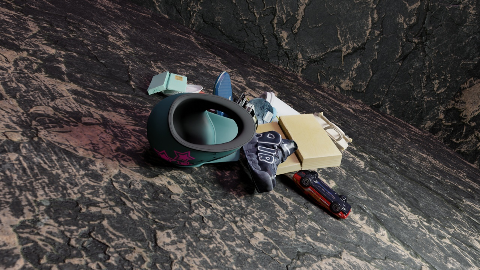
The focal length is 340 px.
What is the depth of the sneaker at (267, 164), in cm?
94.7
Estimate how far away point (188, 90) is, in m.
1.277
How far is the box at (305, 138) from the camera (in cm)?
110.2
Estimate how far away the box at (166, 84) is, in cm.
127.9
